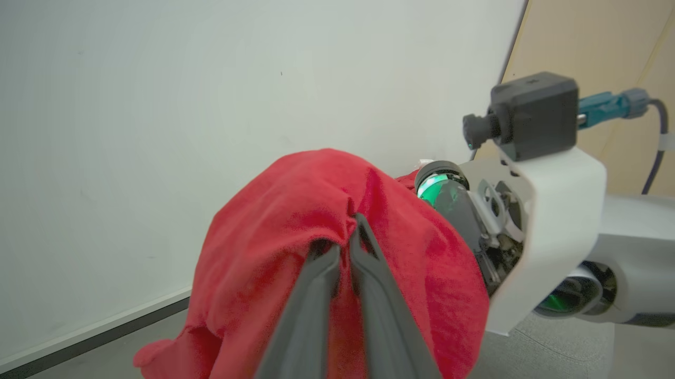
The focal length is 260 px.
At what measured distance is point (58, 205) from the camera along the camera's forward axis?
424 mm

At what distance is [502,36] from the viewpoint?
1.155 metres

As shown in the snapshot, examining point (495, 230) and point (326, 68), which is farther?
point (326, 68)

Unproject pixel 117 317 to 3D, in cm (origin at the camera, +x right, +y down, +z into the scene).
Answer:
(-50.6, 26.8, 56.6)

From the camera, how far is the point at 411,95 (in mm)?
916

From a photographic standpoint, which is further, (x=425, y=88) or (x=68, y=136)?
(x=425, y=88)

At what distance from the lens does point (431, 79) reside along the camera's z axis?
95.0 cm

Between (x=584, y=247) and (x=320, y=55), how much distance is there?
67.0cm

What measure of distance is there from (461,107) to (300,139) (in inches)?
34.30

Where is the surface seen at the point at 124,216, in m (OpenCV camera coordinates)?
(-0.427, 0.031, 0.499)

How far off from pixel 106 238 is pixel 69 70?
1.008ft

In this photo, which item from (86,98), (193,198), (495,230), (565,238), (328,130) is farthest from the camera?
(328,130)

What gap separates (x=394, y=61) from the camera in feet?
2.609

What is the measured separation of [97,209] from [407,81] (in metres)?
0.910

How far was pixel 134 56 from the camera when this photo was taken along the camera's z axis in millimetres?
414

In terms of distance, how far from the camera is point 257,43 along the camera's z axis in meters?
0.530

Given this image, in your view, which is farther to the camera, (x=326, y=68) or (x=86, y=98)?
(x=326, y=68)

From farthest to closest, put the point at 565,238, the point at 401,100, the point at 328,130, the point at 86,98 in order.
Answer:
the point at 401,100, the point at 328,130, the point at 86,98, the point at 565,238

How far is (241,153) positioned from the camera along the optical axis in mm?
606

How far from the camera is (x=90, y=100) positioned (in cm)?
40.0

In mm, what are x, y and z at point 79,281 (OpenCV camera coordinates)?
(-519, 162, 489)

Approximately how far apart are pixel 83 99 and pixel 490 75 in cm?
149.8

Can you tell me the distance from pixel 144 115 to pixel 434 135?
103.0 cm
